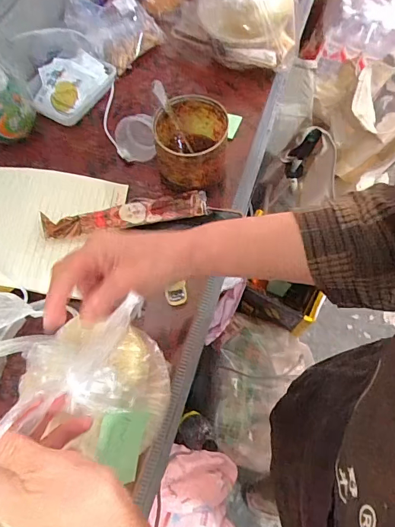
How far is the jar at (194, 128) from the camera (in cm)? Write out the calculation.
Edge pixels: (189, 94), (189, 189)
True size ≈ 13.0 cm
Size in the image = 189 - 94 = 95 px
Focal length ≈ 400 px
Depth = focal length · true size / size in the image = 400 · 13.0 / 95 = 54.7 cm
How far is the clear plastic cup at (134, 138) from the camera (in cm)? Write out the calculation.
Edge pixels: (137, 114), (137, 162)
True size ≈ 7.2 cm
Size in the image = 162 - 114 = 48 px
Depth = focal length · true size / size in the image = 400 · 7.2 / 48 = 60.0 cm
